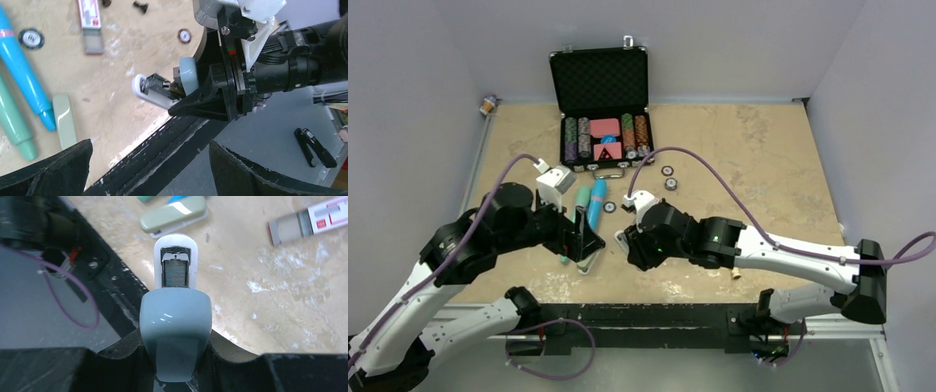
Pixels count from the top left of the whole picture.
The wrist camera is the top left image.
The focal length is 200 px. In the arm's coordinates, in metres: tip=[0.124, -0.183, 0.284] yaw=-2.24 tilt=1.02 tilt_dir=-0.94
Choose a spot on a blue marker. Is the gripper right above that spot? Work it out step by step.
Blue marker: at (13, 63)
Going straight down, the gripper lands at: (98, 137)
Offset right in the image ≈ -0.145 m
Offset up in the image ≈ 0.119 m
Image right, in the arm's axes = (cos(yaw), sin(yaw)) = (cos(-2.24), sin(-2.24)) = (-0.620, -0.784)
Image up, in the arm's axes = (-sin(yaw), cos(yaw)) = (0.784, -0.620)
Move = offset right × image right + offset up × image up = -0.145 × (-0.620, -0.784) + 0.119 × (0.784, -0.620) = (0.183, 0.040) m
Target = tip + move = (0.124, -0.183) + (0.183, 0.040) = (0.307, -0.143) m
Distance to move = √(0.183² + 0.040²) = 0.187 m
Lined up (within 0.02 m)? 0.187 ≥ 0.02, so no
